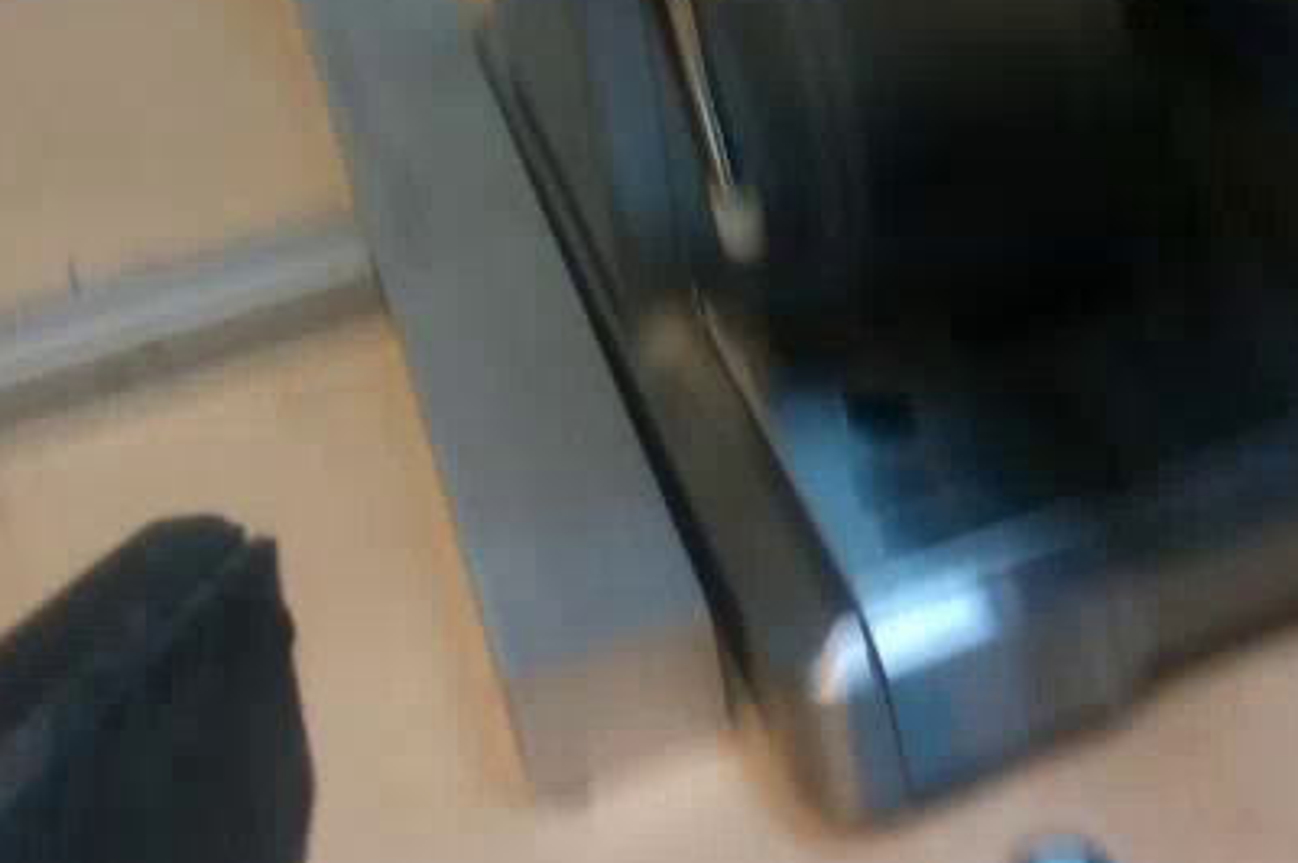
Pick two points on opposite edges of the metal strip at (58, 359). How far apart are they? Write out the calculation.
True size ~ 3.1 cm
Edges: (42, 303), (71, 399)
Size in the image = sqrt((71 - 42)**2 + (399 - 303)**2) = 100 px
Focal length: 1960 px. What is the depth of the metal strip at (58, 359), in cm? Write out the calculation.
Depth = focal length * true size / size in the image = 1960 * 3.1 / 100 = 60.8 cm
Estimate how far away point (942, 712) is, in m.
0.453
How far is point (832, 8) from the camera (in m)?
0.499
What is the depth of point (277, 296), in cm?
60.2
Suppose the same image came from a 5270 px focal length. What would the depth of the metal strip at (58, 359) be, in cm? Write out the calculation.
Depth = focal length * true size / size in the image = 5270 * 3.1 / 100 = 163.4 cm
